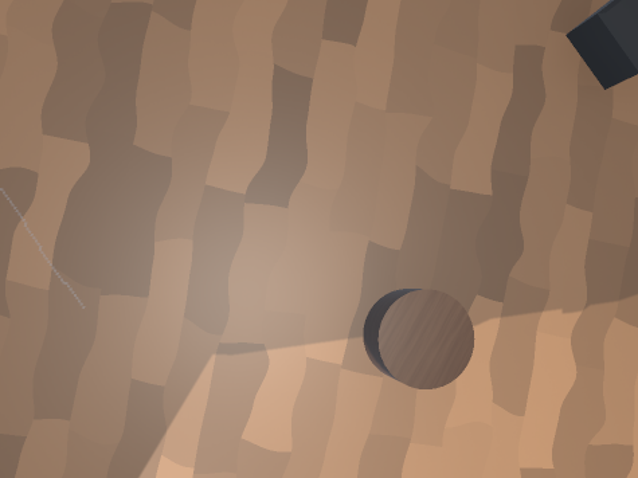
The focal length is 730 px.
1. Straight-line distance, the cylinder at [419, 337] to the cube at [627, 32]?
Measured in 3D, the distance from the cylinder at [419, 337] to the cube at [627, 32] is 117 mm.
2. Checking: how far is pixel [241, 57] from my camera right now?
In this image, the depth of pixel [241, 57] is roughly 233 mm.
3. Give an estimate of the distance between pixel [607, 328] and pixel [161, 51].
The distance from pixel [607, 328] to pixel [161, 51] is 173 mm.
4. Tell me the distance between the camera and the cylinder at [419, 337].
The cylinder at [419, 337] sits 215 mm from the camera.
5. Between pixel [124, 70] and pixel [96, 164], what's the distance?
distance from pixel [124, 70] to pixel [96, 164] is roughly 30 mm
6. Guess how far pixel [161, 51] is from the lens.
Measured from the camera, pixel [161, 51] is 229 mm away.
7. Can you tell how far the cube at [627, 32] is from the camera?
The camera sees the cube at [627, 32] at a depth of 229 mm.
